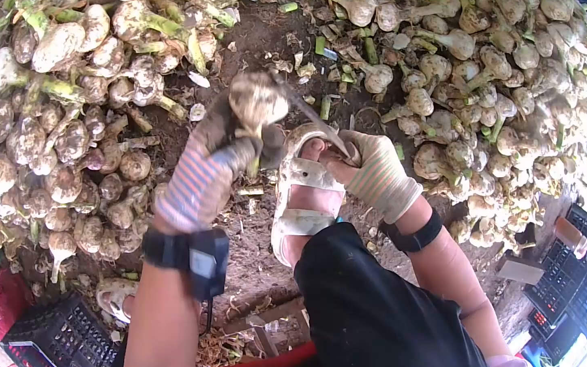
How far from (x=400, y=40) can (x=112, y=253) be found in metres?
0.597

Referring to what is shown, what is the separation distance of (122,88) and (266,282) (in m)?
0.444

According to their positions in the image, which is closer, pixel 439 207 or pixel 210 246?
pixel 210 246

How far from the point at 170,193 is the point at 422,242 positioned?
0.267 meters

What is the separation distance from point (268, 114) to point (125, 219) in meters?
0.305

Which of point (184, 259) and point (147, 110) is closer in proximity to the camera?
point (184, 259)

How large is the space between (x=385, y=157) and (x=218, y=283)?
0.213 metres

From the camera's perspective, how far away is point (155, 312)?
190mm

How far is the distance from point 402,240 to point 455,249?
7.2 cm

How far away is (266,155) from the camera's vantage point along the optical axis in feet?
0.846

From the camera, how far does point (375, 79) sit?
336 millimetres

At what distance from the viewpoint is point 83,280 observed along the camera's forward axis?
1.353 ft

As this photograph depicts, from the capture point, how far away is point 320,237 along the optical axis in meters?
0.293

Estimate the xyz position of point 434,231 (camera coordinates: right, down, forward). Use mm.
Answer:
(164, 51, 251)

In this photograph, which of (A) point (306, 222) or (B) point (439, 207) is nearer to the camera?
(A) point (306, 222)

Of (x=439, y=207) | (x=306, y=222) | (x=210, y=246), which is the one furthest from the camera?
(x=439, y=207)

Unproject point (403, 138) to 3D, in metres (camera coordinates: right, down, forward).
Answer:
(0.196, -0.083, 0.412)

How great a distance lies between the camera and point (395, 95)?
1.258 ft

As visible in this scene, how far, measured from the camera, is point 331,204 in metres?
0.386

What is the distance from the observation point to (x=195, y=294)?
21.3cm

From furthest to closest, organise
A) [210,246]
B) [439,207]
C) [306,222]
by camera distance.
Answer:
[439,207] > [306,222] > [210,246]

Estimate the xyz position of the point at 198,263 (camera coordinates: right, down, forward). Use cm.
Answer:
(-8.3, 6.9, 19.8)

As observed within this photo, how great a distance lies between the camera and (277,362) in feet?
1.132
